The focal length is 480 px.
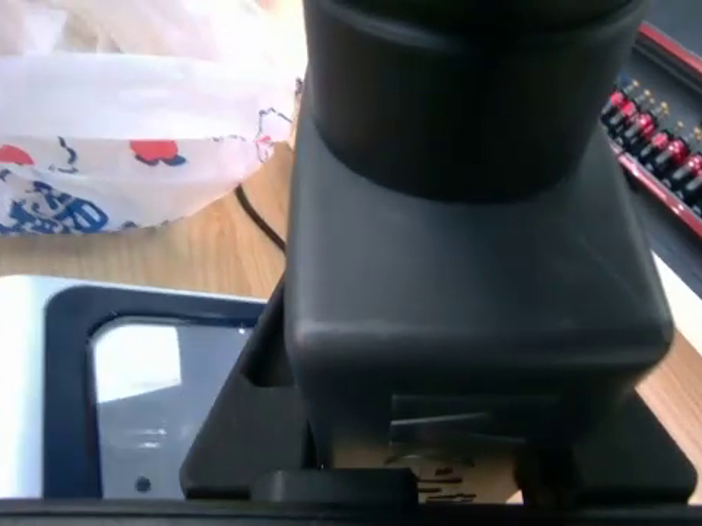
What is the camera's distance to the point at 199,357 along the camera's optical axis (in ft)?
0.468

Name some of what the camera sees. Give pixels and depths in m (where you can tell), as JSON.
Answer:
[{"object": "bottle", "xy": [644, 129]}, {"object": "bag", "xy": [85, 130]}, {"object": "scanner", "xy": [70, 382], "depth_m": 0.112}]

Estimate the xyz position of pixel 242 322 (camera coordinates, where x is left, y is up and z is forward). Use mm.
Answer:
(36, -20, 162)

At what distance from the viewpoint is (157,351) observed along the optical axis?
134 mm

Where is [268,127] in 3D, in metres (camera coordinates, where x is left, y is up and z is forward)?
(0.044, 0.073, 0.259)

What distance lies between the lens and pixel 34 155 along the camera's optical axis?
0.567ft

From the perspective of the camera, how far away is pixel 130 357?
128 mm

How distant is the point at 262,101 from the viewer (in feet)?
0.808

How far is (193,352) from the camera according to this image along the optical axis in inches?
5.60

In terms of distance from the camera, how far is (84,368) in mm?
117

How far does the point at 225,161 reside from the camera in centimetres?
24.3
